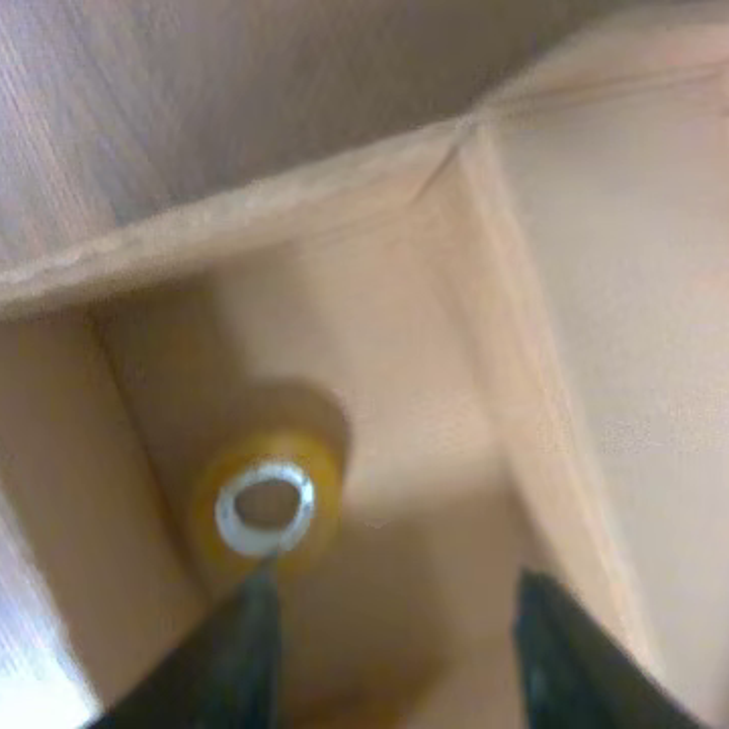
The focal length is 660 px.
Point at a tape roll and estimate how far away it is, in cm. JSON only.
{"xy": [274, 458], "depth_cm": 25.2}
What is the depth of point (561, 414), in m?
0.17
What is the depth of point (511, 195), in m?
0.16
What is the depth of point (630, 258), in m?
0.18
